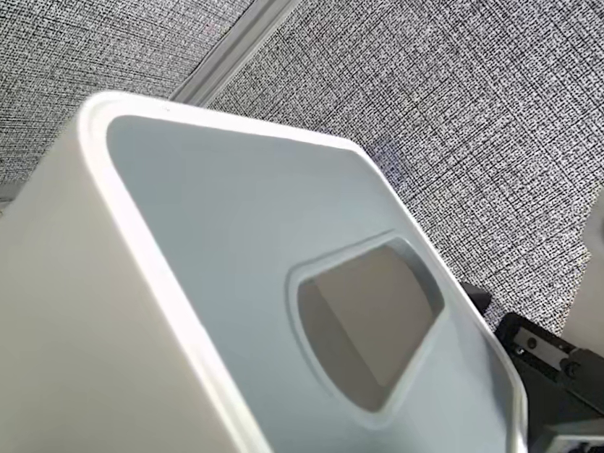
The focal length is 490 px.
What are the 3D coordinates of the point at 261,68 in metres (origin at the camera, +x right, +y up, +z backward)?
(-0.065, 0.224, -0.737)

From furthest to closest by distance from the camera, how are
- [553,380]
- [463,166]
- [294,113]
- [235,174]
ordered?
[294,113]
[463,166]
[553,380]
[235,174]

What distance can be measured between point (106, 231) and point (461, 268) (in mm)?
666

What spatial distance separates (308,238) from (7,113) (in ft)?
1.76

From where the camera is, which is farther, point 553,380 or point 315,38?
point 315,38

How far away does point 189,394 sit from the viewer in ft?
0.23

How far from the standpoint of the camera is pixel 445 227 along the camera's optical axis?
0.69 metres

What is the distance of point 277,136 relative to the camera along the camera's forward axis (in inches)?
5.60

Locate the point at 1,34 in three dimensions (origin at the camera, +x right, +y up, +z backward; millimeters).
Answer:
(-292, 174, -437)

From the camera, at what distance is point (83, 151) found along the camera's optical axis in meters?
0.08

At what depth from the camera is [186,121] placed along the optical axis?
0.344ft

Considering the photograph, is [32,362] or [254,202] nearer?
[32,362]

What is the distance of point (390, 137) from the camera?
2.279 ft

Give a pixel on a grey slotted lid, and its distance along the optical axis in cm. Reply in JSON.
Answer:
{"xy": [283, 255], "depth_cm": 11.3}

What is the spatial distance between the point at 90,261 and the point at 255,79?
70.2cm

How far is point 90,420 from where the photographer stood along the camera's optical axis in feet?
0.25

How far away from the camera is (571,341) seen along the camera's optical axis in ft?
0.82

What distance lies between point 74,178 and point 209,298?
3.0cm
